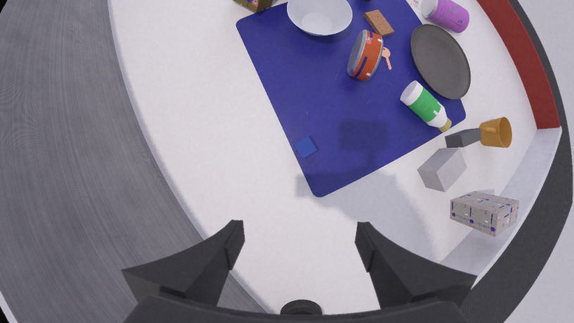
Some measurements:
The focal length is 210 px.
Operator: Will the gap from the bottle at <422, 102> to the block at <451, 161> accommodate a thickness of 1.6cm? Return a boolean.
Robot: true
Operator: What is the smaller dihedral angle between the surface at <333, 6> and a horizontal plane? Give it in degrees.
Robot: 59
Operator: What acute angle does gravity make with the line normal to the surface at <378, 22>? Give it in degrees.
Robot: 0
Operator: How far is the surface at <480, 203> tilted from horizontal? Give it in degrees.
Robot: 90
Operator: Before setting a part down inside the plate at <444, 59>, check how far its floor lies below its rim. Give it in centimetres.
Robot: 1.6
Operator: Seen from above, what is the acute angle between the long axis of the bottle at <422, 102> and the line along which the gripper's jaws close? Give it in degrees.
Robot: 33
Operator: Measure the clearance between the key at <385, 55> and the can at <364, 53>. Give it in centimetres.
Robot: 3.0
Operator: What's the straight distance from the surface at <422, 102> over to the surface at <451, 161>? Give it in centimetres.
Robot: 11.7
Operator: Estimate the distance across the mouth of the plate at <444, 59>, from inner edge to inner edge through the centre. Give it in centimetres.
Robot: 18.0
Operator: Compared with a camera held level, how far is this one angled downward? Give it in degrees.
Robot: 88
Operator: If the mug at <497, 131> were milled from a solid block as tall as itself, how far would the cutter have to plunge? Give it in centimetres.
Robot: 6.5
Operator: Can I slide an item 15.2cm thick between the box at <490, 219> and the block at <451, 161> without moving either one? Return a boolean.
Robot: false
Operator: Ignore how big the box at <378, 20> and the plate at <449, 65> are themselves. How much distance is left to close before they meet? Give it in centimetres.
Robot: 3.7
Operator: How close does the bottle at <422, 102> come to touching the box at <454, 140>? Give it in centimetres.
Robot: 2.4
